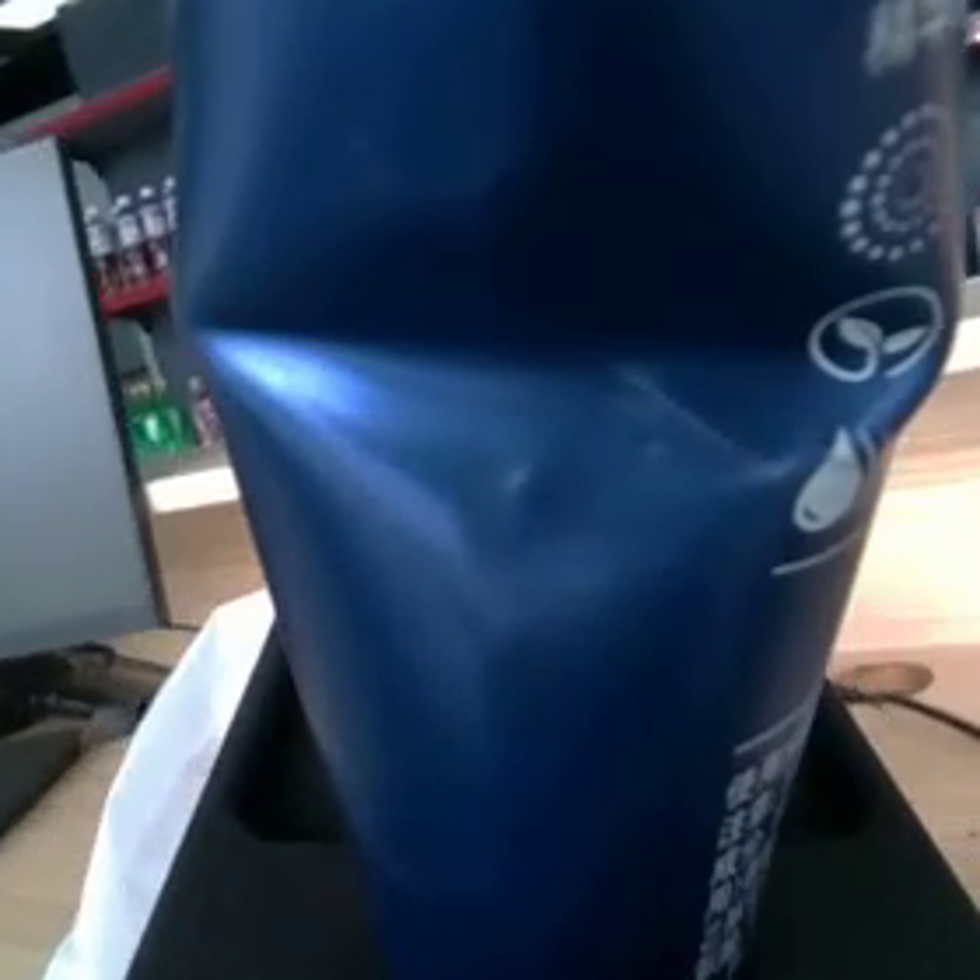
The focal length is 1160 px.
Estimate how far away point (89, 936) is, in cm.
37.8
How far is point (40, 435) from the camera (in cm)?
65.8
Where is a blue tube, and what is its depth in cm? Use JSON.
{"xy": [568, 264], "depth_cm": 4.9}
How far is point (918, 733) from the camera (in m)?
0.523
